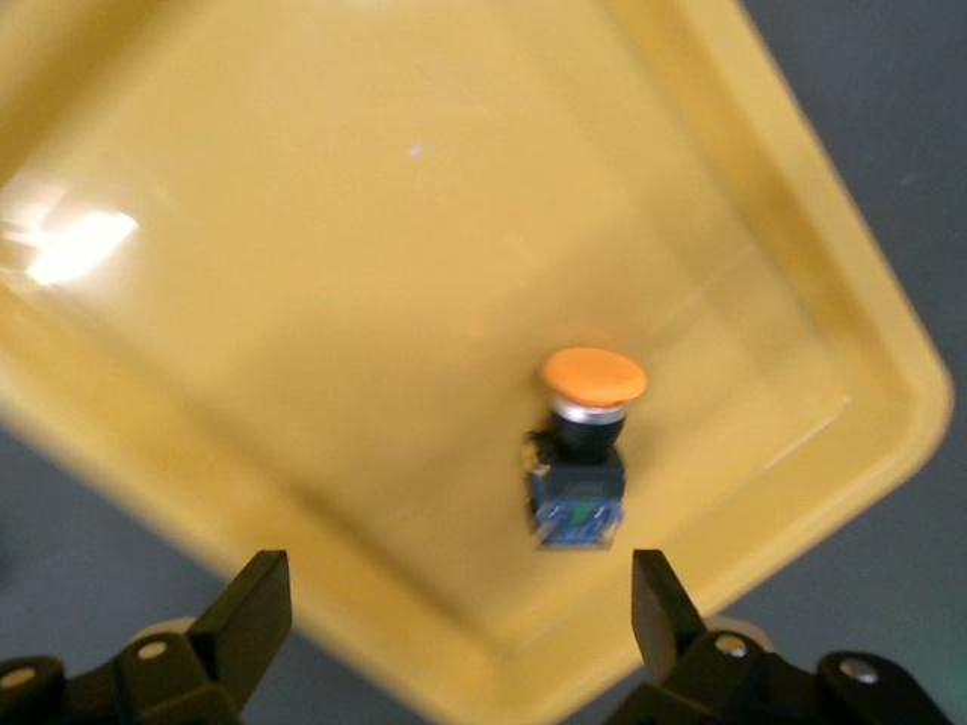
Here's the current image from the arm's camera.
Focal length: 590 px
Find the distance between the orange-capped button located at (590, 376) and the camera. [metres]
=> 0.220 m.
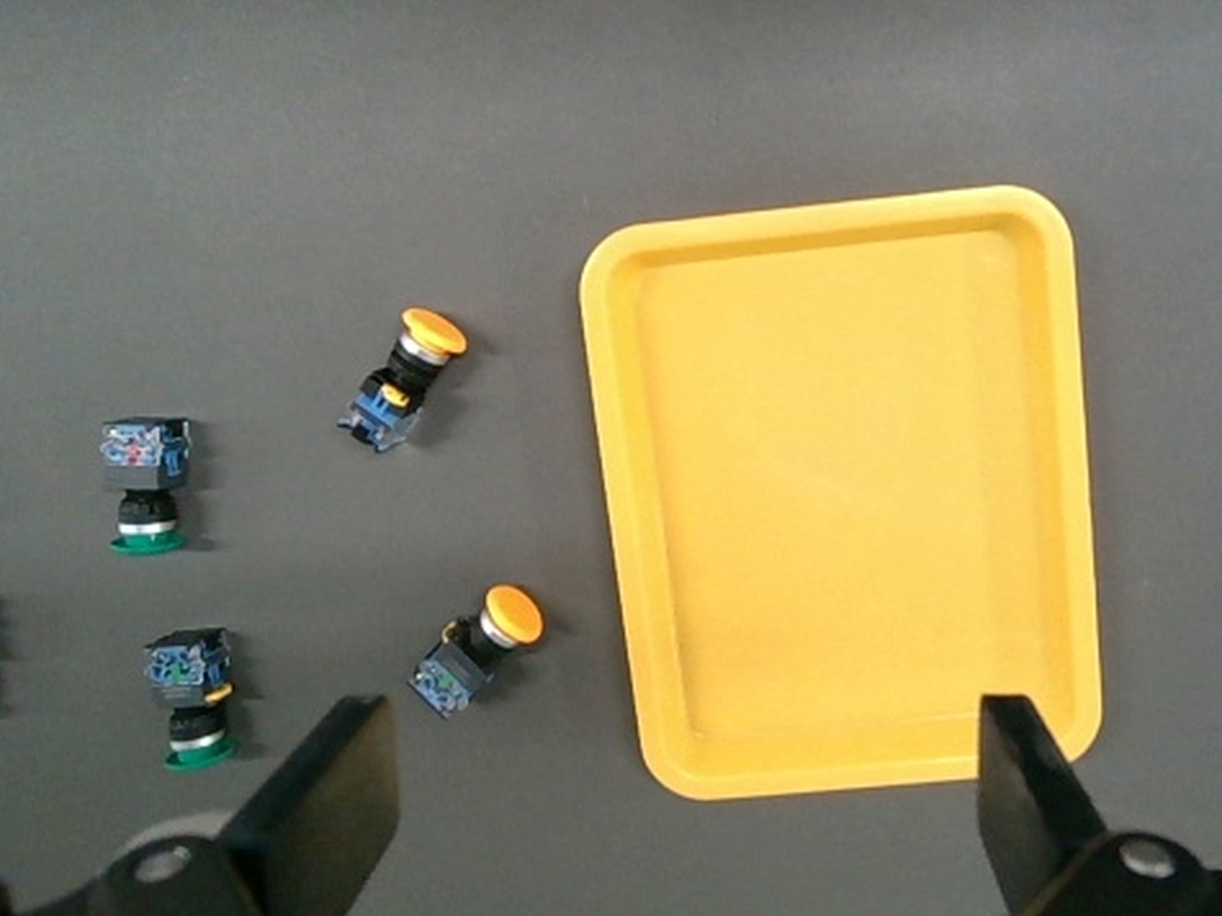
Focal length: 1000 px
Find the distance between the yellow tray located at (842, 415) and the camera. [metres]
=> 0.575 m.
